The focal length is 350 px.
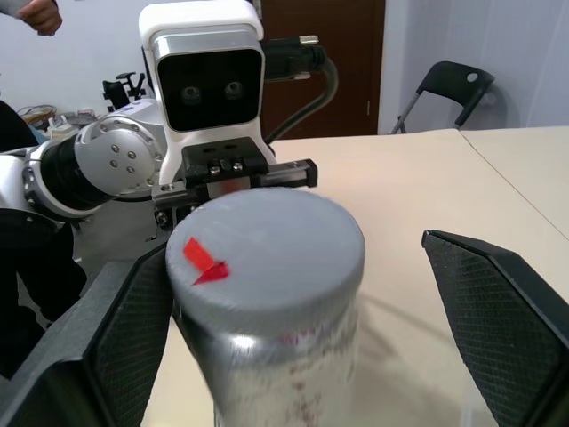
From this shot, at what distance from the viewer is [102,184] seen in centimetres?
24.9

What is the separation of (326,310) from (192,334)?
0.106 feet

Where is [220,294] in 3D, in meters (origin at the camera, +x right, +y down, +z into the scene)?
(-0.011, 0.017, 0.072)

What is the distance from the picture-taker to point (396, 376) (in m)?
0.246

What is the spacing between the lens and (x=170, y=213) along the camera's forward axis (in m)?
0.155

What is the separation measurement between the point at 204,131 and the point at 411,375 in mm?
217

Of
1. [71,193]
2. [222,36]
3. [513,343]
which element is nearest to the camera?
[513,343]

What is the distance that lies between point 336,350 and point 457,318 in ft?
0.103

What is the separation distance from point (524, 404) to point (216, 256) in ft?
0.218

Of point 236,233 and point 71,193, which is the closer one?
point 236,233

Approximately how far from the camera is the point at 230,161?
152 mm

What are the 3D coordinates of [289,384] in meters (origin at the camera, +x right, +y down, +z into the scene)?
(0.003, 0.039, 0.078)

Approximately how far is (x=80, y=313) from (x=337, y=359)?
0.055 meters

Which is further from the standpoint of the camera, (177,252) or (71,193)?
(71,193)

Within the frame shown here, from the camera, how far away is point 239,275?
76 mm

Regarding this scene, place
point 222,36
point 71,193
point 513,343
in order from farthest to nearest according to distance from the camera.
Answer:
1. point 71,193
2. point 222,36
3. point 513,343

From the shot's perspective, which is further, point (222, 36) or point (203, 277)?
point (222, 36)

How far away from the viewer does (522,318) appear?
6.3 cm

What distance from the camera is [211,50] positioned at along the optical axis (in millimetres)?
127

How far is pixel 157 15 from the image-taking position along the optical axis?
0.126 m

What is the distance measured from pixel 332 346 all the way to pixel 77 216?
270 mm

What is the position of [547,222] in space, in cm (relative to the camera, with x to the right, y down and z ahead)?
(29.8, 1.5, 38.0)

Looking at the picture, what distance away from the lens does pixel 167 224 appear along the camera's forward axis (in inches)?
6.29
